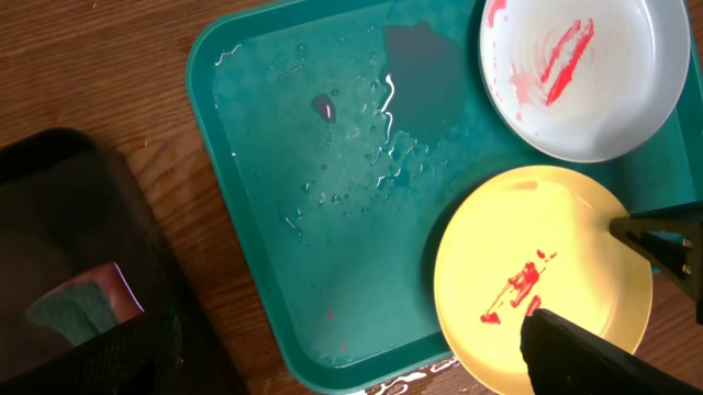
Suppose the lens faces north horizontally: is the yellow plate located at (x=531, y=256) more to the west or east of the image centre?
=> east
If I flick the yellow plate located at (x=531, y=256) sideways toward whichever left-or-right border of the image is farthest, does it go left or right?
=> left
